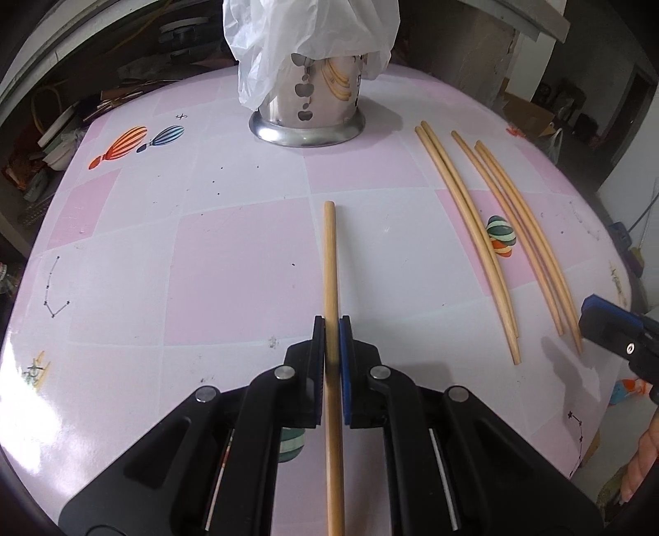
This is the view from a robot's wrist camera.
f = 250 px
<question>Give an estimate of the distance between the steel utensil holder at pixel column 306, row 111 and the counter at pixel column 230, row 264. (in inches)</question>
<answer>roughly 5.4 in</answer>
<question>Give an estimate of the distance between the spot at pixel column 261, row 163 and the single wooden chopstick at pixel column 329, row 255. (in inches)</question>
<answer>roughly 4.1 in</answer>
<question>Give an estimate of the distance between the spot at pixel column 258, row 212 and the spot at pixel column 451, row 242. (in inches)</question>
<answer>roughly 5.3 in</answer>
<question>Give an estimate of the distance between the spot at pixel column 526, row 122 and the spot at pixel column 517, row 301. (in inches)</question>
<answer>roughly 39.0 in</answer>
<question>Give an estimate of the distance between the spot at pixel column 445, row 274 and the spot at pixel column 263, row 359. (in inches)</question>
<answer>roughly 4.7 in</answer>
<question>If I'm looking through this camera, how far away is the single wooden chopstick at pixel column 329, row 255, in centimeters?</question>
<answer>I'd estimate 14.6 cm.</answer>
